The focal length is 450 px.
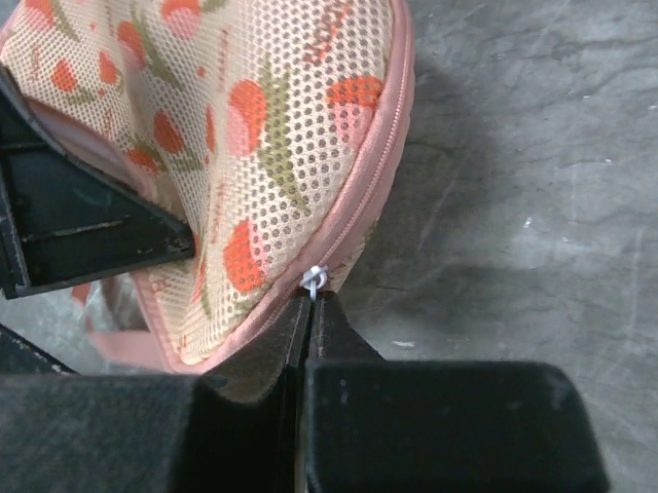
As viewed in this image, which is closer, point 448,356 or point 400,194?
point 448,356

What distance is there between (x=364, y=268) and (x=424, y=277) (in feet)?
0.089

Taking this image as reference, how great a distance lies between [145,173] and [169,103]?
0.048 metres

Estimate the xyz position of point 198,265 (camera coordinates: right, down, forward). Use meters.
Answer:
(-0.060, 0.009, 0.208)

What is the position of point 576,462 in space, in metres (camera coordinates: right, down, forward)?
(0.017, 0.014, 0.029)

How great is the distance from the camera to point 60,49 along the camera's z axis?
0.239 metres

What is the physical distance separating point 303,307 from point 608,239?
10.2 centimetres

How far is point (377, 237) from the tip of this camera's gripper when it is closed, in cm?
5.1

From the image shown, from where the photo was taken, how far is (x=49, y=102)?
245 mm

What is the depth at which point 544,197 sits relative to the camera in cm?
15.6

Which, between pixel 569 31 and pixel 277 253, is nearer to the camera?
pixel 277 253

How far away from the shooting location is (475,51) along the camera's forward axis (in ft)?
0.587

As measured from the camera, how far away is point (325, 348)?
91 mm

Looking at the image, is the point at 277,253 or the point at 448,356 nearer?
the point at 277,253

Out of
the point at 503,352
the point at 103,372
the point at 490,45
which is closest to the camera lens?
the point at 503,352

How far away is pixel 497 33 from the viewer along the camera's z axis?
175 millimetres

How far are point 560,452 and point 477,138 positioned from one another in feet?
0.523

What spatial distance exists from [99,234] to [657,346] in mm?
221

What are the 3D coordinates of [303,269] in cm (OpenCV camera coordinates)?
(-0.7, 0.7, 13.4)

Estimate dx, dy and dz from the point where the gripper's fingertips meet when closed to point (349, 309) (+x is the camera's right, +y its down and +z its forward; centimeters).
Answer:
(1.3, 0.9, 4.1)

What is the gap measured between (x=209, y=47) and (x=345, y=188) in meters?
0.086

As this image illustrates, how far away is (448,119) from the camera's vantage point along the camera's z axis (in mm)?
180

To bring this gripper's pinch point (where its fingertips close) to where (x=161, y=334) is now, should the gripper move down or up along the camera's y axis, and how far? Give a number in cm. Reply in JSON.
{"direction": "down", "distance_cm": 2.5}

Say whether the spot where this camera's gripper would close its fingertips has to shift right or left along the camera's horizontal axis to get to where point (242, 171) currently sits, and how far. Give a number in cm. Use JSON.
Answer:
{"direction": "left", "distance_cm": 2.3}

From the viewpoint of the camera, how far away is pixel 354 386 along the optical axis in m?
0.033

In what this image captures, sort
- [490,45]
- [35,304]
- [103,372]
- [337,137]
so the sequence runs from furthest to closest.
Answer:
1. [35,304]
2. [103,372]
3. [490,45]
4. [337,137]

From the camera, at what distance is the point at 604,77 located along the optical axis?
0.152 meters
